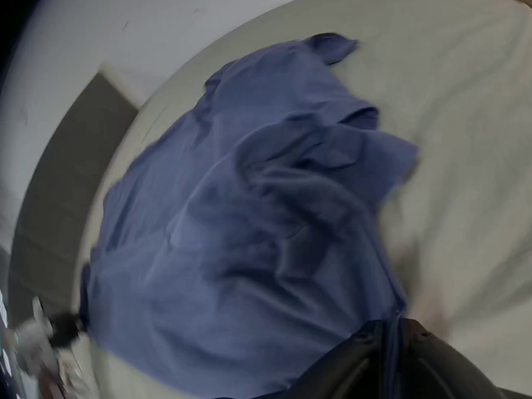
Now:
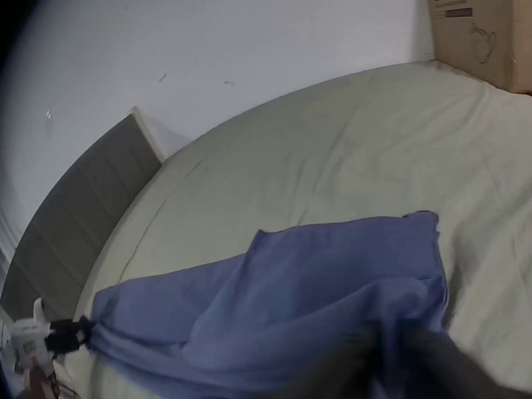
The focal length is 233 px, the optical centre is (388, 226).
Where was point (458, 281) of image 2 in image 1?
hidden
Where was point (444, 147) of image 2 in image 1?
[476, 97]
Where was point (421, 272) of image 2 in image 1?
hidden
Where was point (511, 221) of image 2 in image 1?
out of view
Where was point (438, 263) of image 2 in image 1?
hidden
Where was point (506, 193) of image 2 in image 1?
out of view
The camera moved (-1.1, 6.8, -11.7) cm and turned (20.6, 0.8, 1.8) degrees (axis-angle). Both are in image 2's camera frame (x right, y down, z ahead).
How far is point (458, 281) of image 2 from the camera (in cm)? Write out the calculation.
In image 1: hidden, so can't triangulate
Depth by eye ≈ 17.6 cm
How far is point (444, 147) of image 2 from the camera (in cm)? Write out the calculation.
In image 1: (476, 97)
Lens distortion: too large to triangulate
Depth by eye ≈ 31.0 cm
